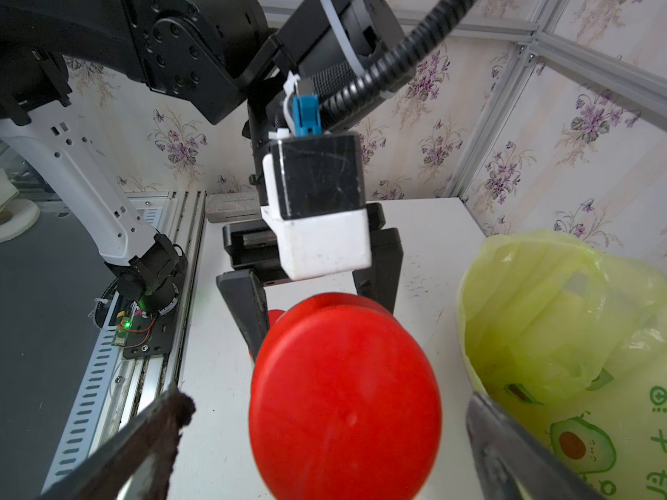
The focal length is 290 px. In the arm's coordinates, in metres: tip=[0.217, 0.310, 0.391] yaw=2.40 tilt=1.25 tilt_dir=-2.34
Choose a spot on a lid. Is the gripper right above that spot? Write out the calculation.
Lid: at (344, 397)
Spot straight below the gripper: (322, 408)
Offset right in the image: about 0.006 m
Offset up in the image: about 0.002 m
Image right, in the arm's axes = (cos(yaw), sin(yaw)) = (cos(2.40), sin(2.40)) = (-0.737, 0.675)
Image up, in the arm's axes = (-sin(yaw), cos(yaw)) = (-0.675, -0.737)
Move = offset right * image right + offset up * image up = 0.006 * (-0.737, 0.675) + 0.002 * (-0.675, -0.737) = (-0.006, 0.003) m
Goal = tip + move = (0.217, 0.310) + (-0.006, 0.003) = (0.211, 0.313) m
Length of the move = sqrt((-0.006)^2 + 0.003^2) = 0.007 m
Lined up (within 0.02 m)? 0.007 < 0.02, so yes
